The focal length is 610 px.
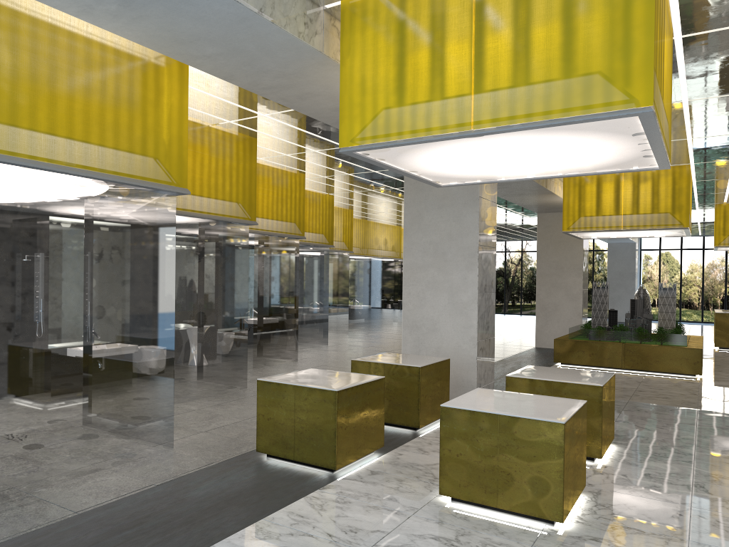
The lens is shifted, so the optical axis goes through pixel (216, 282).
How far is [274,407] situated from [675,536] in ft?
15.2

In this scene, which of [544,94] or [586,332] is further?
[586,332]

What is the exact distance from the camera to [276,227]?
17.9 meters

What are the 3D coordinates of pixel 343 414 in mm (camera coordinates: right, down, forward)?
(1683, 1752, 8105)

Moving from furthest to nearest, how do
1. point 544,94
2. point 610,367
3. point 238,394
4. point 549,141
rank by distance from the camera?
point 610,367, point 238,394, point 549,141, point 544,94

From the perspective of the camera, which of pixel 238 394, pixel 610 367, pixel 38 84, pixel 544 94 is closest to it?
pixel 544 94

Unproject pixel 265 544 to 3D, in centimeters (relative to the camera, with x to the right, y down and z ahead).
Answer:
(46, 256, 594)

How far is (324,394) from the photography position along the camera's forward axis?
8071mm

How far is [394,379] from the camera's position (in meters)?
10.6

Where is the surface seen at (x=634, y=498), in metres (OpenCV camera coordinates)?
(5.04, 2.61, 7.35)

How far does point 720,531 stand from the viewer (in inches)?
252

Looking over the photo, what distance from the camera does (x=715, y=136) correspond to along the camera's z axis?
13488mm

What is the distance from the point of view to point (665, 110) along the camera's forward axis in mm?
6954

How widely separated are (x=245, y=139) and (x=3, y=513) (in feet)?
32.3

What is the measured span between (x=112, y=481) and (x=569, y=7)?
7.20 m

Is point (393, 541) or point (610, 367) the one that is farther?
point (610, 367)

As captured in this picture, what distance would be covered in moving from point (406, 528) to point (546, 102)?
4514 millimetres

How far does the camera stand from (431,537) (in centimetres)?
616

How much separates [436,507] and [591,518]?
1655 mm

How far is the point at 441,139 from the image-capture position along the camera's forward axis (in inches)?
257

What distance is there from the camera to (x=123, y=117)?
818 cm

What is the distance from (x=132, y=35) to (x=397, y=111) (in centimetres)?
313

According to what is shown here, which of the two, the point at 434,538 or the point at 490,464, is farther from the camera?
the point at 490,464
